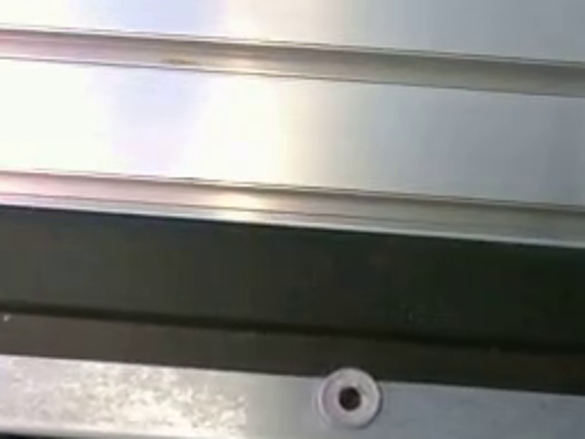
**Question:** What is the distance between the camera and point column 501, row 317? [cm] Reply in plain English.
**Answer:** The depth of point column 501, row 317 is 7.0 cm.

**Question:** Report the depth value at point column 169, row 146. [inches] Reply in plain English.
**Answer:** Point column 169, row 146 appears at a camera distance of 10.3 in.

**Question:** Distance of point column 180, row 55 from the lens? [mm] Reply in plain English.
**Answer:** Measured from the camera, point column 180, row 55 is 266 mm away.

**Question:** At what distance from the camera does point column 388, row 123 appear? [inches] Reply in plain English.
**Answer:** The estimated depth of point column 388, row 123 from the camera is 10.0 in.

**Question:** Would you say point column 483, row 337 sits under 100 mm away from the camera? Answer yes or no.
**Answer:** Yes

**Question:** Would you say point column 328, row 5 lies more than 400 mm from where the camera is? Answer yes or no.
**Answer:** No

